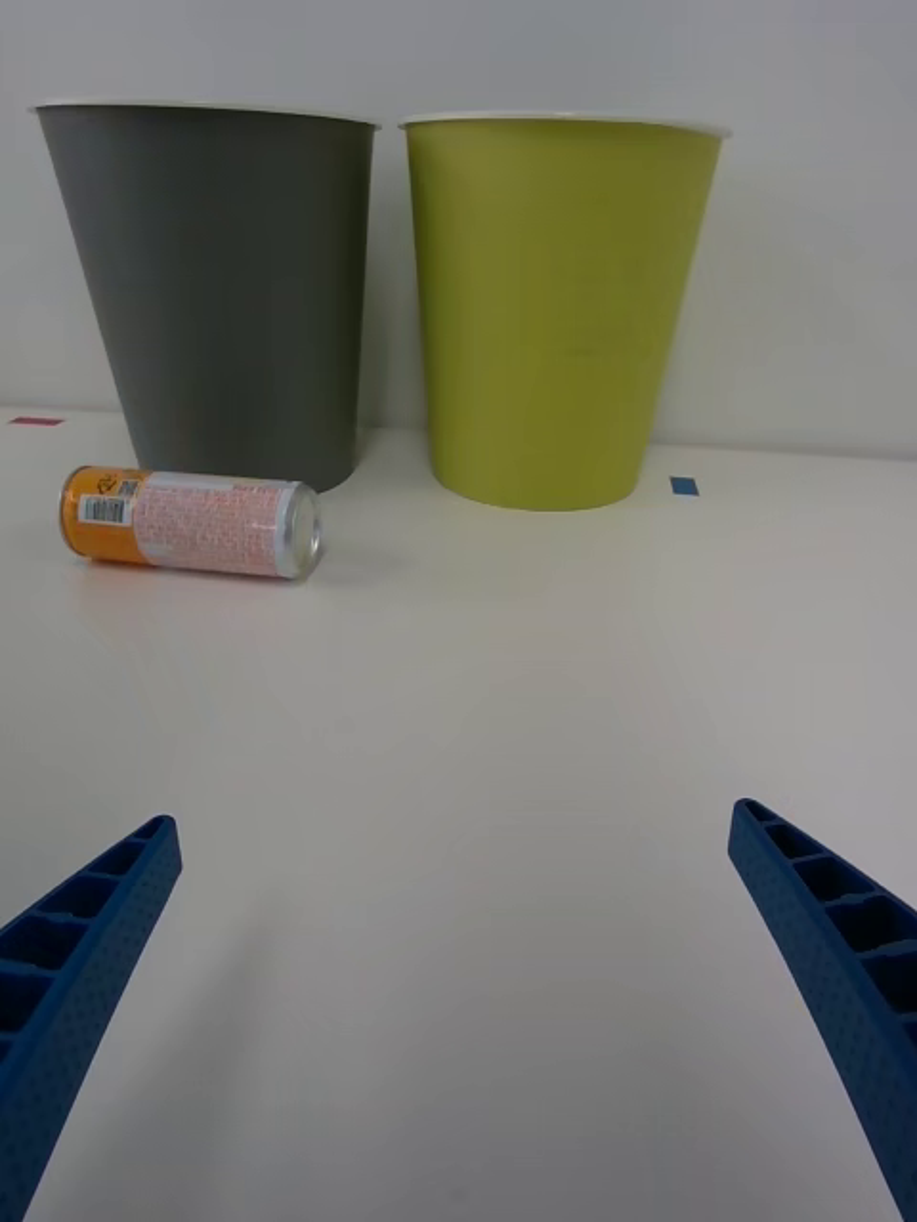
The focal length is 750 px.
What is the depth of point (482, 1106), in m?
0.18
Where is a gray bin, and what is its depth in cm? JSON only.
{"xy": [228, 291], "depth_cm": 43.2}
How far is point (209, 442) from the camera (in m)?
0.48
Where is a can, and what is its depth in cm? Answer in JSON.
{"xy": [125, 516], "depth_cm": 39.7}
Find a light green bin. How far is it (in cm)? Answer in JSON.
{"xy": [553, 291], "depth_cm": 43.8}
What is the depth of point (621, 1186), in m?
0.17
